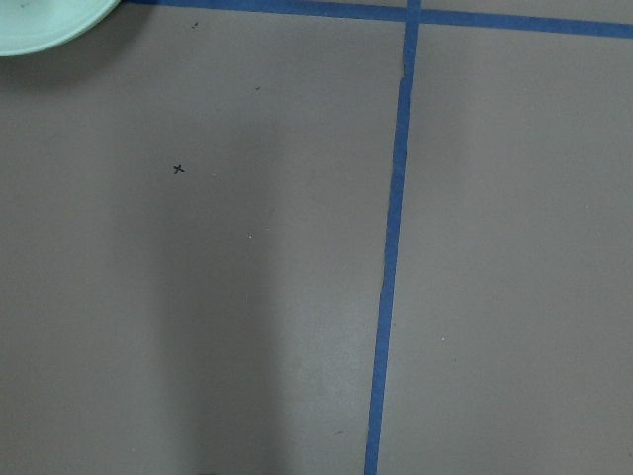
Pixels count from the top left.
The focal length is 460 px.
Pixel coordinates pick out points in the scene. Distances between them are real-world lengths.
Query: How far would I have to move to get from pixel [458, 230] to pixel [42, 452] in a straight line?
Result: roughly 37.8cm
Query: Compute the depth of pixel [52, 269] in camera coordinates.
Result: roughly 35.6cm
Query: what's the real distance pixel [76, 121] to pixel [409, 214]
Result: roughly 26.2cm
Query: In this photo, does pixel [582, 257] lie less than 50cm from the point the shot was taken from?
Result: yes
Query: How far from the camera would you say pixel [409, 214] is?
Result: roughly 34.7cm
